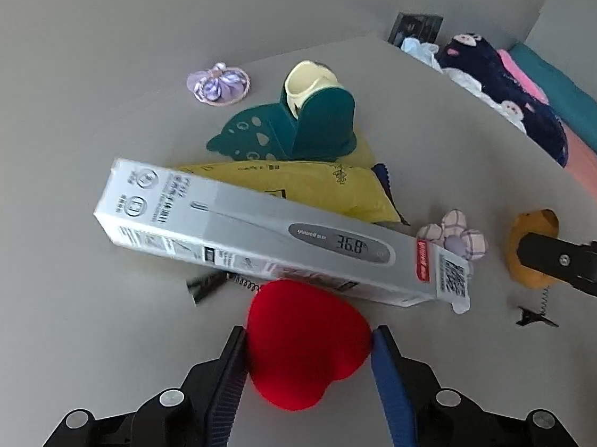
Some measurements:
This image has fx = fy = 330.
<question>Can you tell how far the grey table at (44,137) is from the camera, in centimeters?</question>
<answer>14.7 centimeters</answer>
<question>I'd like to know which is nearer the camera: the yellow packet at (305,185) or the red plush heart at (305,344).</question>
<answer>the red plush heart</answer>
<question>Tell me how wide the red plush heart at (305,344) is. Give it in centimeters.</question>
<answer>4.3 centimeters</answer>
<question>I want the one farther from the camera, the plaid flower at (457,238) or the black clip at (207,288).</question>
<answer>the plaid flower</answer>
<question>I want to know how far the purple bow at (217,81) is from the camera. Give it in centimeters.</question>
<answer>20.0 centimeters</answer>
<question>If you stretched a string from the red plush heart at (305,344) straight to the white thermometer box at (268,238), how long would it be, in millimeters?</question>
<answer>41 millimeters</answer>
